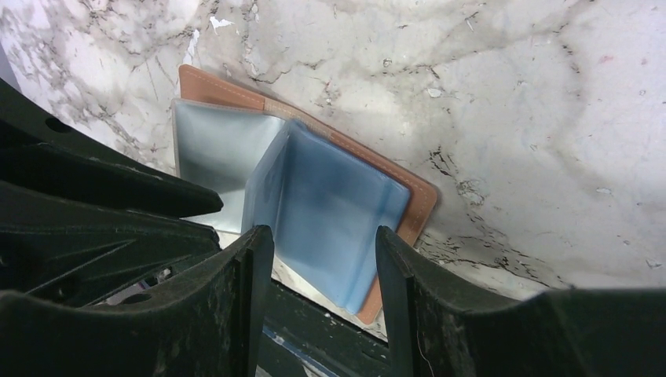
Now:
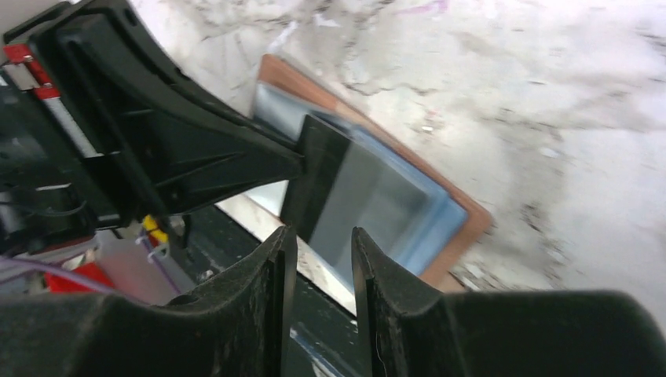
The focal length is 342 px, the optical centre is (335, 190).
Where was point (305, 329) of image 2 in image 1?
[290, 333]
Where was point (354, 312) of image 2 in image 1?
[324, 306]
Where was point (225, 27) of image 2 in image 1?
[145, 53]
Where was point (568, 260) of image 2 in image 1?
[483, 198]
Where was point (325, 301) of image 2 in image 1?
[298, 300]
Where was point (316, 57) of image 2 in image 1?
[222, 59]
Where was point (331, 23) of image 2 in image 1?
[225, 23]
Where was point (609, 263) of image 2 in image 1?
[518, 191]
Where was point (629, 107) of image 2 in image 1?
[485, 26]
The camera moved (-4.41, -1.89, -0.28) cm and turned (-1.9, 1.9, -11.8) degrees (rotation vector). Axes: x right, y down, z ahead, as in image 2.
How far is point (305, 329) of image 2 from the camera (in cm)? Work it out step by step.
Match in image 1: (290, 333)
Lens distortion: small
Corrected for the turn = (290, 333) rotated by (1.9, -1.9, 11.8) degrees = (252, 308)
Disparity in x = 252 - 305 = -53 px
Pixels from centre = 252 - 335 = -83 px
Depth = (focal length * move right - pixels from centre * move ahead) / disparity = (342 * (-4.41) - (-83) * (-0.28)) / (-53) = (-1508.22 - 23.24) / (-53) = -1531.46 / (-53) = 28.9 cm
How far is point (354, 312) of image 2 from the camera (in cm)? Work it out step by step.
Match in image 1: (324, 306)
Lens distortion: small
Corrected for the turn = (324, 306) rotated by (1.9, -1.9, 11.8) degrees = (291, 288)
Disparity in x = 291 - 354 = -63 px
Pixels from centre = 291 - 335 = -44 px
Depth = (focal length * move right - pixels from centre * move ahead) / disparity = (342 * (-4.41) - (-44) * (-0.28)) / (-63) = (-1508.22 - 12.32) / (-63) = -1520.54 / (-63) = 24.1 cm
